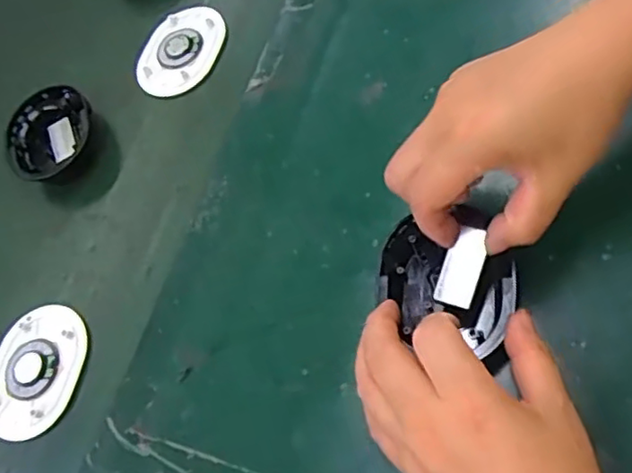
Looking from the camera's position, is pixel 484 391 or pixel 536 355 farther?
pixel 536 355

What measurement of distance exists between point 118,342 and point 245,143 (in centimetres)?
16.0

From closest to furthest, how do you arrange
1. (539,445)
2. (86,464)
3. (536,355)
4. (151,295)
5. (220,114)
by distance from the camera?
(539,445) < (536,355) < (86,464) < (151,295) < (220,114)

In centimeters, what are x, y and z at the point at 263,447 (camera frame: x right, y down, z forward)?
(-3.0, 11.9, 34.8)

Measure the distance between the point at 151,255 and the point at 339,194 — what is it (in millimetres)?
137

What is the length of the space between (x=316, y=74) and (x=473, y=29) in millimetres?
115

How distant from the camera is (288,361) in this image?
0.366 m

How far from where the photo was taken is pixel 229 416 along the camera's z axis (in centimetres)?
36.2

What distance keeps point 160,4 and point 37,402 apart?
1.136 feet

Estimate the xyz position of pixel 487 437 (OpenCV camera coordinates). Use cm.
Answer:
(7.0, 8.3, 25.5)

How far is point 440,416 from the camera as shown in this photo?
266mm

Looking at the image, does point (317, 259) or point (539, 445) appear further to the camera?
point (317, 259)

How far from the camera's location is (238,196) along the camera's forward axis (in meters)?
0.426

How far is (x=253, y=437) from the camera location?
35.3 cm

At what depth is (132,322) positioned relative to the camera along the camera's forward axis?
41.1cm

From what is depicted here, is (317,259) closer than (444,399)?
No

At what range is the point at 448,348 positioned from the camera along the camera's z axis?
0.277m

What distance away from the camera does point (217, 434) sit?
35.9 cm

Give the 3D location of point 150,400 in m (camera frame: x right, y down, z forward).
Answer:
(-0.102, 0.101, 0.380)

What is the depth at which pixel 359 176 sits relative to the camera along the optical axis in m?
0.407

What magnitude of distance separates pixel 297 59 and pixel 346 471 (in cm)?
29.2

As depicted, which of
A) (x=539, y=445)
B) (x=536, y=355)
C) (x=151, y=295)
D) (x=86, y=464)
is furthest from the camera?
(x=151, y=295)

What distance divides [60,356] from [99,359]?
0.098 feet
